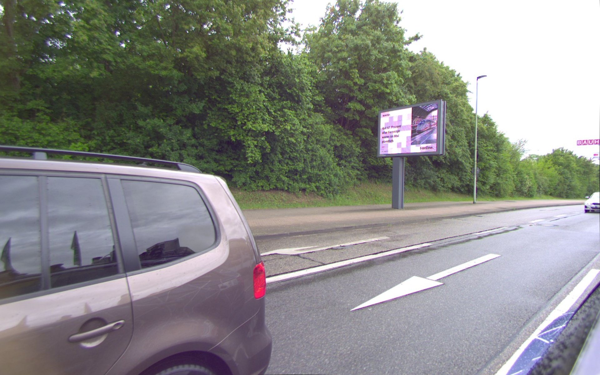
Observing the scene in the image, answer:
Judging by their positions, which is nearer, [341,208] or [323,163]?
[341,208]

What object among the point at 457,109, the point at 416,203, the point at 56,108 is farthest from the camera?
the point at 457,109

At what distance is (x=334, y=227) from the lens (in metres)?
10.3

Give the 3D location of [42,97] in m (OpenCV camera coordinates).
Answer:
(-12.43, -4.05, 15.21)

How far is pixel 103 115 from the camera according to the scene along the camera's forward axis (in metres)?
13.4

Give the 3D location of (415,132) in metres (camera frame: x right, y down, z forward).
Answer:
(6.64, -2.74, 17.23)

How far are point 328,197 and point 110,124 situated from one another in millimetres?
12920

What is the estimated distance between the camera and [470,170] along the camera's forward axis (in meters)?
31.8

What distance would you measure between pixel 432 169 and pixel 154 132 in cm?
2635

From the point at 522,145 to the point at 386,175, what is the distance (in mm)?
29483

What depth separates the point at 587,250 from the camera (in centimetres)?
748

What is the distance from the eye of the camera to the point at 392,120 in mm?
18390

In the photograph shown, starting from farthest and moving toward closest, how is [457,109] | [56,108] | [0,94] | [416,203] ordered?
[457,109] > [416,203] > [56,108] > [0,94]

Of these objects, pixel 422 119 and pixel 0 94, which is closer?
pixel 0 94

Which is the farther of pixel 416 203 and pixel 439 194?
pixel 439 194

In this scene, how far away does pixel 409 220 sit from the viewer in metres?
13.1

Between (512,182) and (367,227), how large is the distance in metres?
39.6

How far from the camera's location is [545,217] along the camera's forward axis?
53.9ft

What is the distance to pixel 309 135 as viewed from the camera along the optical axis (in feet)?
65.4

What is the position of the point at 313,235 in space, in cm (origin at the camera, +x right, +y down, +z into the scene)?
(54, 148, 927)

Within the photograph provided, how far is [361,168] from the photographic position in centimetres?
2413

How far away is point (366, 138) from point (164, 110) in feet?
59.5

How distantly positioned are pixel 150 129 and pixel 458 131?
86.5ft
